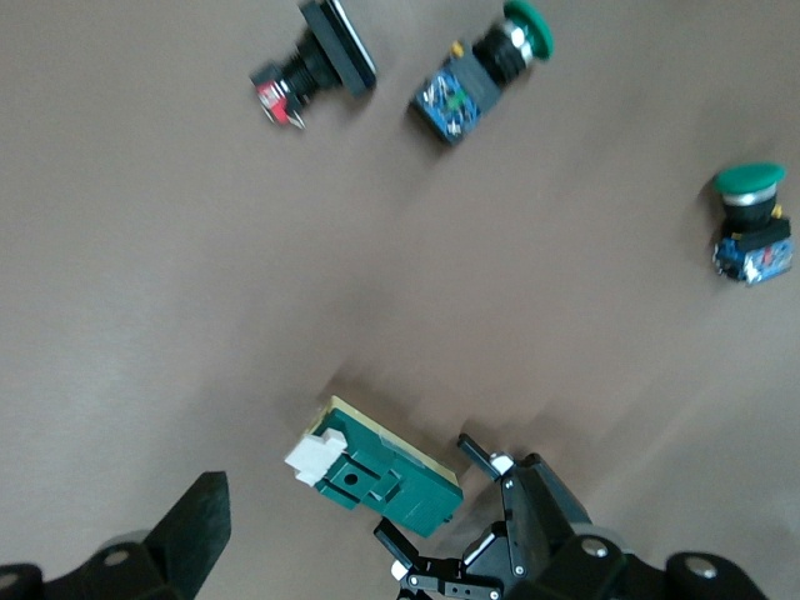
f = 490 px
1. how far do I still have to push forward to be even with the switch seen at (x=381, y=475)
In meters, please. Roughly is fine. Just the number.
0.14
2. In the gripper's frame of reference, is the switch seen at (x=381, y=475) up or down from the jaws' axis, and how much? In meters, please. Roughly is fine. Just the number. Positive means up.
-0.07
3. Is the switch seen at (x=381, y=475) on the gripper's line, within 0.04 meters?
nope
